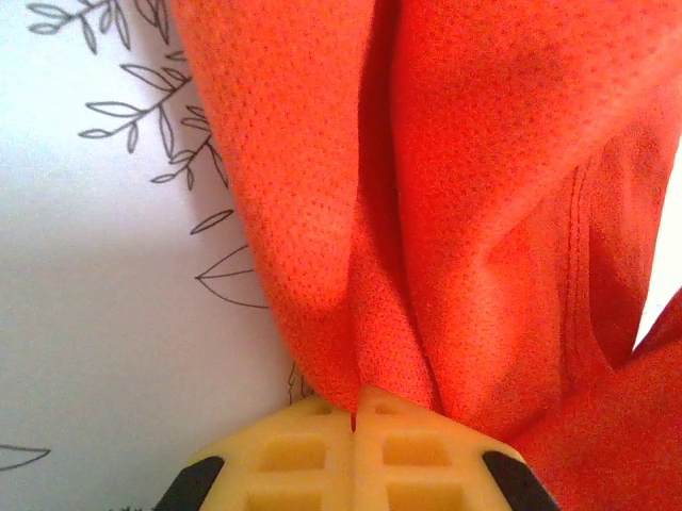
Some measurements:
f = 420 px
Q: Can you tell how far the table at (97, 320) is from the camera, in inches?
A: 2.3 inches
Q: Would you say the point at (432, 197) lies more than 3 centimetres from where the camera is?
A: yes
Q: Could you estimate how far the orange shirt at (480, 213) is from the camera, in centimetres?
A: 6.9 centimetres
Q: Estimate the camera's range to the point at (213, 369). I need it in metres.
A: 0.072 metres
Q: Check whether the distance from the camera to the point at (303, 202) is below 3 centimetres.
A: no
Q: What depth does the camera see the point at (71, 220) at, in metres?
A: 0.055 metres
